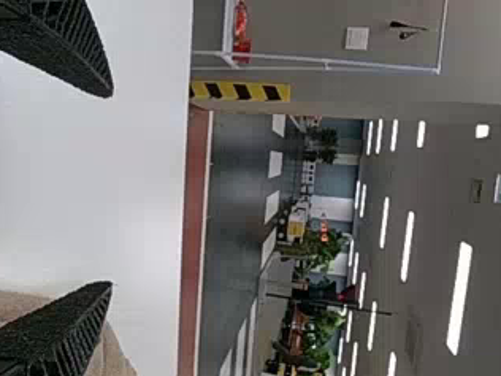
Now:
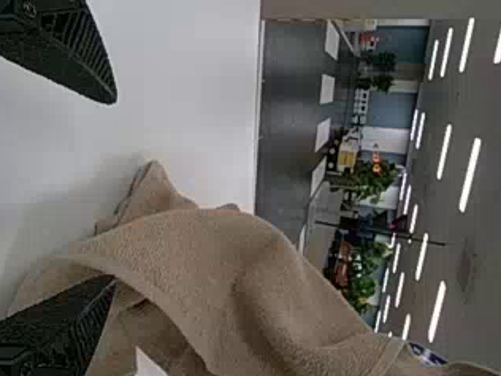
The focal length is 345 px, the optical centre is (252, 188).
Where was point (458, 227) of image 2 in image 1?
[402, 297]
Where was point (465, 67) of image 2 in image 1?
[395, 147]
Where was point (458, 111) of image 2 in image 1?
[393, 186]
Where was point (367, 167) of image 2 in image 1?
[315, 236]
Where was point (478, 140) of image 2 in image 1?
[411, 213]
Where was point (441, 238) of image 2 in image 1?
[387, 308]
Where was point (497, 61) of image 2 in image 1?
[419, 145]
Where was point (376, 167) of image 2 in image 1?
[324, 236]
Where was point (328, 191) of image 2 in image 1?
[279, 261]
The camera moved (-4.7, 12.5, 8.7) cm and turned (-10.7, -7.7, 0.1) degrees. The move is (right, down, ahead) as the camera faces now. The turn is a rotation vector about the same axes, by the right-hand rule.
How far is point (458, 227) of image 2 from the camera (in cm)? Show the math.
In image 1: (402, 297)
Lens distortion: small
With the camera's turn undone = (402, 297) rotated by (10.7, 7.7, -0.1) degrees = (453, 234)
Disparity in y = 234 − 227 = 7 px, too small to triangulate
Estimated depth ≈ 585.3 cm
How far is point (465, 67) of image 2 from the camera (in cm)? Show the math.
In image 1: (395, 147)
Lens distortion: small
With the camera's turn undone = (395, 147) rotated by (10.7, 7.7, -0.1) degrees = (461, 73)
Disparity in y = 73 − 67 = 6 px, too small to triangulate
Estimated depth ≈ 715.9 cm
